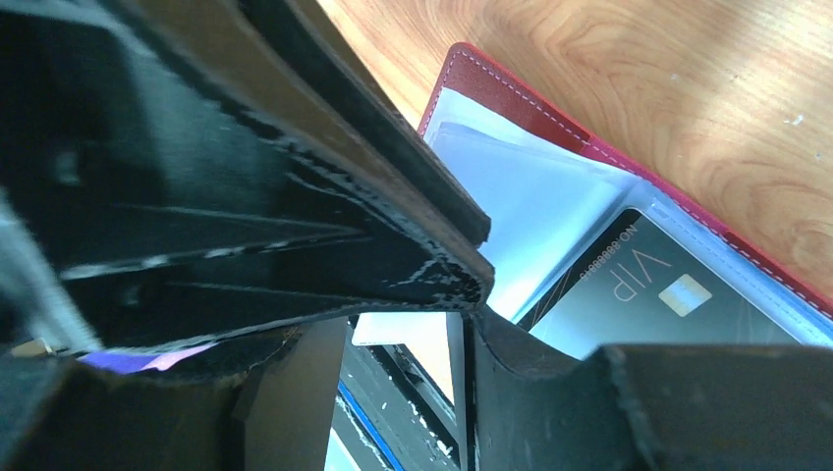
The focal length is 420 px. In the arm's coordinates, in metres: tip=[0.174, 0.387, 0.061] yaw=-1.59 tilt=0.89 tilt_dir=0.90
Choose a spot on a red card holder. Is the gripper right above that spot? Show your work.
Red card holder: at (472, 74)
Where the gripper would land: (475, 246)
Gap right in the picture ≈ 0.002 m
Gap up in the picture ≈ 0.069 m
Picture right, in the arm's axes = (cos(yaw), sin(yaw)) = (cos(-1.59), sin(-1.59)) = (-0.019, -1.000)
Picture up, in the arm's axes = (-sin(yaw), cos(yaw)) = (1.000, -0.019)
Move = gap right × picture right + gap up × picture up = 0.002 × (-0.019, -1.000) + 0.069 × (1.000, -0.019) = (0.069, -0.003) m
Target = tip + move = (0.174, 0.387) + (0.069, -0.003) = (0.243, 0.384) m
Length of the move = √(0.069² + (-0.003)²) = 0.069 m
Lined up (within 0.02 m)? 0.069 ≥ 0.02, so no
